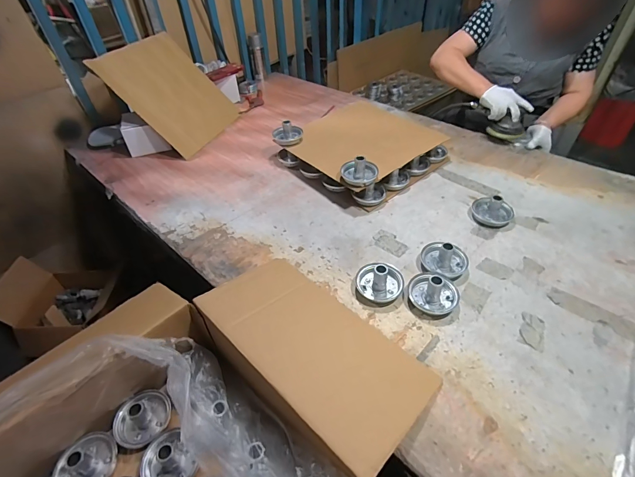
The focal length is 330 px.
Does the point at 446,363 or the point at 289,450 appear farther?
the point at 446,363

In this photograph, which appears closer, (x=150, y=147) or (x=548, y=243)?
(x=548, y=243)

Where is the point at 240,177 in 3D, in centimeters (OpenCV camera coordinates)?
(-23.8, -18.8, 103.4)

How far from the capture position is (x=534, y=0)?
114.7cm

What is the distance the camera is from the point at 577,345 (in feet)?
1.92

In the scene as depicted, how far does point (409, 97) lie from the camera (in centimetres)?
226.4

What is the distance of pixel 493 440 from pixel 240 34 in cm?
181.6

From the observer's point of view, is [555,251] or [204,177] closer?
[555,251]

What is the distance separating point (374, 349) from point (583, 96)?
1.25 meters

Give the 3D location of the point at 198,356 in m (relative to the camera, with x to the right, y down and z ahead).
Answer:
(-0.220, 0.216, 0.616)

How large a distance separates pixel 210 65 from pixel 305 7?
2.769ft

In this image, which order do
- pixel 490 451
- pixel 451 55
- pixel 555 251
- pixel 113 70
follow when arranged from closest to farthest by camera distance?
1. pixel 490 451
2. pixel 555 251
3. pixel 113 70
4. pixel 451 55

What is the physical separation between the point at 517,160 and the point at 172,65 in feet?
4.16

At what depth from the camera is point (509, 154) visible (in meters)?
1.10

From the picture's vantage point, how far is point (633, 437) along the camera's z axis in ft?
1.54

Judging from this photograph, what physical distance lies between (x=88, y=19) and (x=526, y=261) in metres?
1.60

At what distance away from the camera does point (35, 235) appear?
1326 millimetres

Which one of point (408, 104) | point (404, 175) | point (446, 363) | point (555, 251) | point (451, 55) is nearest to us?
point (446, 363)

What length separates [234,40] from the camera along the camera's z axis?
161.7cm

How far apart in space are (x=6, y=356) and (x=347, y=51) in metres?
2.34

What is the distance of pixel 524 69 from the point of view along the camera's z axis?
3.720 ft

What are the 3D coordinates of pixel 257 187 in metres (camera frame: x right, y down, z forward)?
(-0.177, -0.150, 0.986)

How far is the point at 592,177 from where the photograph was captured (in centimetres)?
98.8
